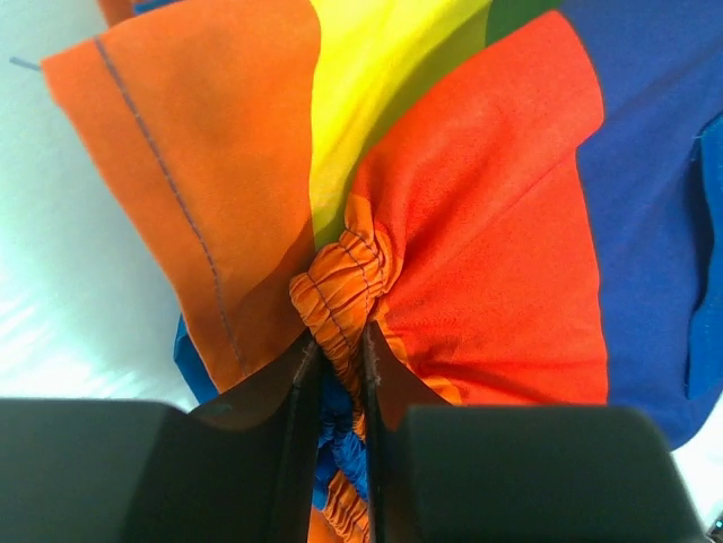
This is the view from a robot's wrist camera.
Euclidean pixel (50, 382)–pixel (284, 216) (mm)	75
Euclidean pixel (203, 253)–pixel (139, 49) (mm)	47
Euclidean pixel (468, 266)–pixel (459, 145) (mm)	43
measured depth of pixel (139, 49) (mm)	92
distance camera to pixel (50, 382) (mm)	115
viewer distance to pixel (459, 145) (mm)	135
